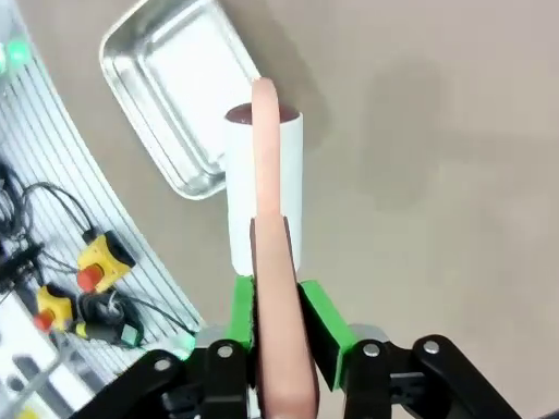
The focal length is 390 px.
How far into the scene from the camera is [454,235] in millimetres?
367

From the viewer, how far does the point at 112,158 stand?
43.7 cm

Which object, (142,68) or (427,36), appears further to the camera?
(142,68)

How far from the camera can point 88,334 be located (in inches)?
28.35

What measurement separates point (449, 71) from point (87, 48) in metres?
0.386

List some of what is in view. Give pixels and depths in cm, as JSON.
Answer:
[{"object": "lint roller", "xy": [266, 171], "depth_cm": 17.7}]

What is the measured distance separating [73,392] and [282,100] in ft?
3.065

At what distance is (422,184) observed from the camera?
1.175 feet

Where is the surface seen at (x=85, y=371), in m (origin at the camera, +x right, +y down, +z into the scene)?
(-0.487, 0.406, 0.851)

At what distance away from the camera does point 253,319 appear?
131 mm

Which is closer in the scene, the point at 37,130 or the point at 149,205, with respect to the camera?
the point at 149,205

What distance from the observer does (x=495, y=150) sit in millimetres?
328

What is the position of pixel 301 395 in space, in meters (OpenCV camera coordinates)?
(0.006, 0.052, 0.102)

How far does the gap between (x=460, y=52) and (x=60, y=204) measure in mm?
671

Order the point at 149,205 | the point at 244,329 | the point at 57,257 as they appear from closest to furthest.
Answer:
1. the point at 244,329
2. the point at 149,205
3. the point at 57,257

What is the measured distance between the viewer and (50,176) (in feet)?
2.159

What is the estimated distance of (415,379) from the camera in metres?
0.102

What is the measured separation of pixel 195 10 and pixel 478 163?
310 mm
